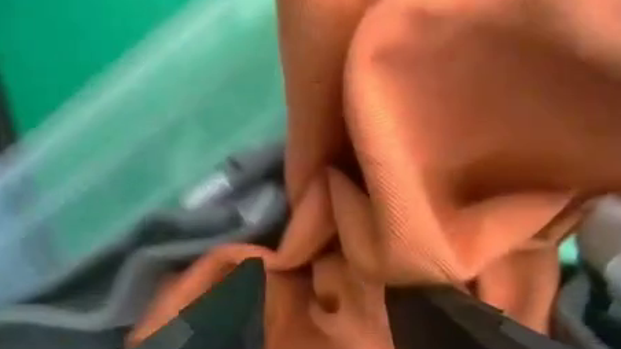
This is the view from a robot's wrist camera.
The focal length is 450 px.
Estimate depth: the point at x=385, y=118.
84 mm
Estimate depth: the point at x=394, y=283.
93 mm
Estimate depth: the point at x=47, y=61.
255 mm
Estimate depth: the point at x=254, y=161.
121 mm
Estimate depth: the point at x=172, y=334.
65 mm
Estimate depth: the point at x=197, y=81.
243 mm
